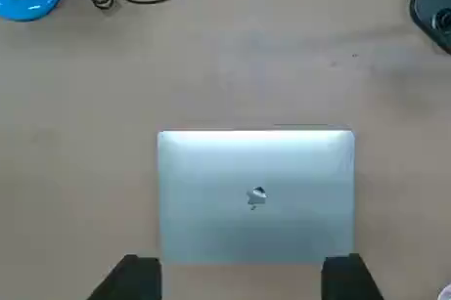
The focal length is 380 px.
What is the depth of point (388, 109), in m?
0.587
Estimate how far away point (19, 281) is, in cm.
61.7
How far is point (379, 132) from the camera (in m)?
0.591
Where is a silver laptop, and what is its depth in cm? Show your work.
Location: (266, 195)
Endpoints: (160, 197), (353, 195)
Span in the image = sqrt((353 - 160)**2 + (197 - 195)**2) = 193 px
Real span ~ 30.4 cm
Depth = focal length * real span / span in the image = 380 * 30.4 / 193 = 59.9 cm
